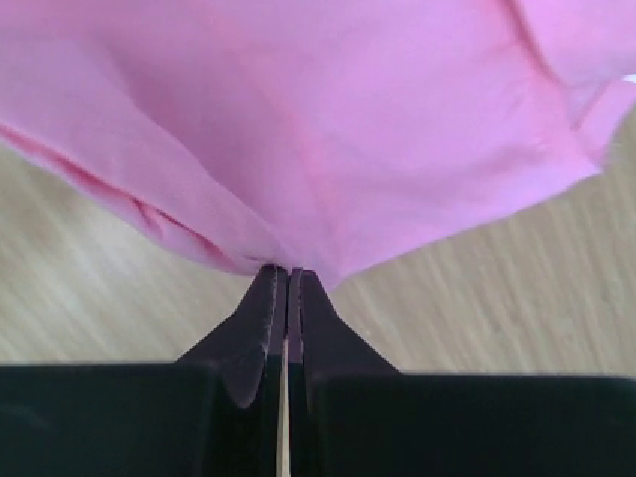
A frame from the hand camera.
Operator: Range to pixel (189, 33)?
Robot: 23.1 cm from the camera.
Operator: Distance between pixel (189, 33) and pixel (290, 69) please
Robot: roughly 4.5 cm
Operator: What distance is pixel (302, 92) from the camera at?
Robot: That's 25.5 cm.
